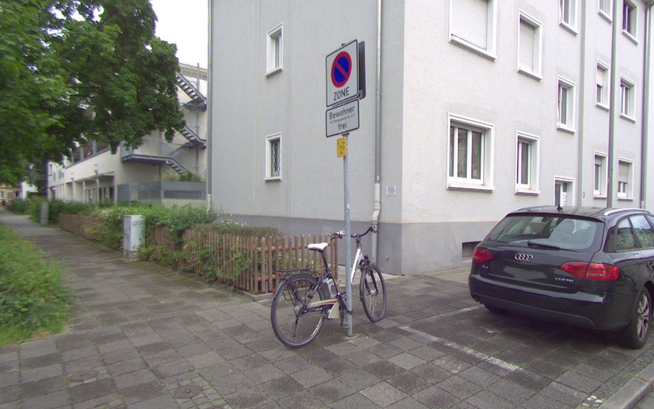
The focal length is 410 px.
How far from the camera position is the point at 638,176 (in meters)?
16.2

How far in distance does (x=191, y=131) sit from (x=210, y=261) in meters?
27.0

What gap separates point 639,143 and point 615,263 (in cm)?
1625

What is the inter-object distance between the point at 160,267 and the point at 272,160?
484cm

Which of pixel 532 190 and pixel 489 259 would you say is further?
pixel 532 190

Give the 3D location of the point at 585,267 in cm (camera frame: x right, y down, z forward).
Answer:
(253, 59, 386)

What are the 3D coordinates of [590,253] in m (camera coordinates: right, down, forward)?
(2.56, 0.46, 3.83)

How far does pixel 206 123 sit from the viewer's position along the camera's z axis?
16462mm

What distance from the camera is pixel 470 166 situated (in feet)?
31.5

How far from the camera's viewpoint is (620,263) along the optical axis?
3868 millimetres

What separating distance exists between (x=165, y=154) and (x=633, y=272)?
3120 centimetres

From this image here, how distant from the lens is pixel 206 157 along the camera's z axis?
54.0ft

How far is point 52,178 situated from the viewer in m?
59.1

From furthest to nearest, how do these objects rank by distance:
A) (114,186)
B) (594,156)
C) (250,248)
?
1. (114,186)
2. (594,156)
3. (250,248)

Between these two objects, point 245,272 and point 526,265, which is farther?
point 245,272

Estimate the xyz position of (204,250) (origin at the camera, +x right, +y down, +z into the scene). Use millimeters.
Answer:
(-2135, 781, 7292)

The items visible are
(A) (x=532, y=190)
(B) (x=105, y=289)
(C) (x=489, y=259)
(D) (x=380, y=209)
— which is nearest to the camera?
(C) (x=489, y=259)

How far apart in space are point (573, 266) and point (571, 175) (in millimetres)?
10339

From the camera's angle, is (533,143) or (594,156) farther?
(594,156)

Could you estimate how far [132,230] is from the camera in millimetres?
10141

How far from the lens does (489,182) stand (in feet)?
32.4

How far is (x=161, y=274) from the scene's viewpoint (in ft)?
27.1

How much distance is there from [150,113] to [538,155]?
15.5m
